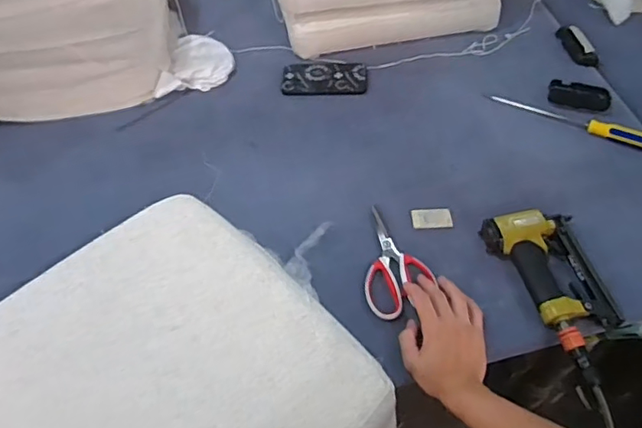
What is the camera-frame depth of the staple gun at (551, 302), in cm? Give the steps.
Opposite edges: (481, 224), (598, 381)
Actual size across the view ≈ 27.3 cm
Size in the image = √((598 - 481)² + (381 - 224)²) = 196 px
Focal length ≈ 550 px
Depth = focal length · actual size / size in the image = 550 · 27.3 / 196 = 76.6 cm
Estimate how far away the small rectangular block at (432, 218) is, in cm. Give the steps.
Opposite edges: (411, 219), (452, 218)
Actual size across the view ≈ 6.5 cm
Size in the image = √((452 - 411)² + (219 - 218)²) = 41 px
Depth = focal length · actual size / size in the image = 550 · 6.5 / 41 = 87.2 cm
